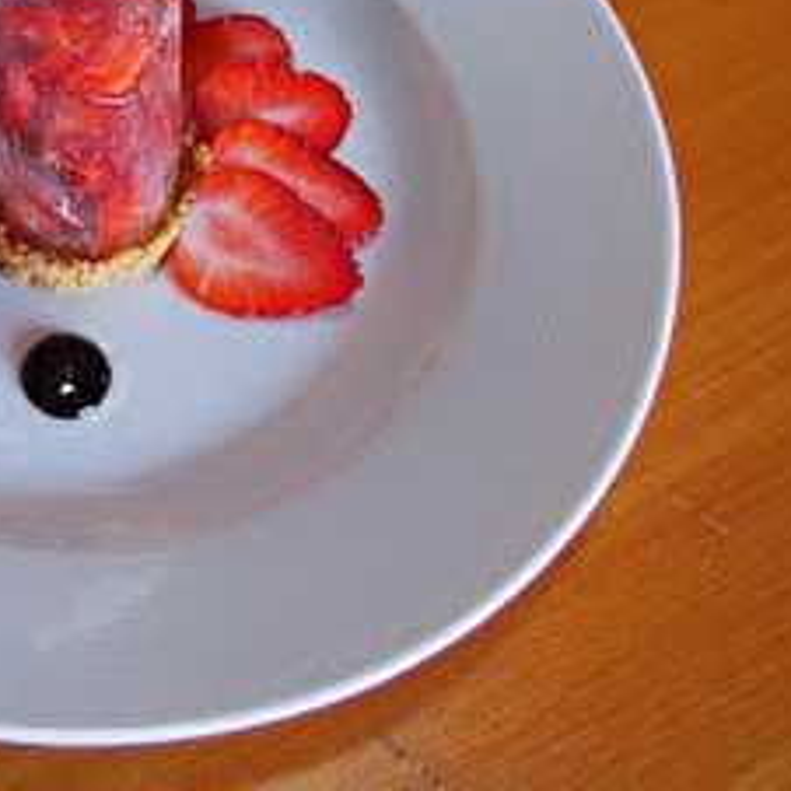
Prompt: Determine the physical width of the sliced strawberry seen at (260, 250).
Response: about 3.1 cm

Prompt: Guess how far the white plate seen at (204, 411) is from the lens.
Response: about 57.6 cm

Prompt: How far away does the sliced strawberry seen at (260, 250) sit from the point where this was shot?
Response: about 59.3 cm

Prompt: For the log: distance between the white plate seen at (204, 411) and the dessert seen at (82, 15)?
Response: about 9.1 cm

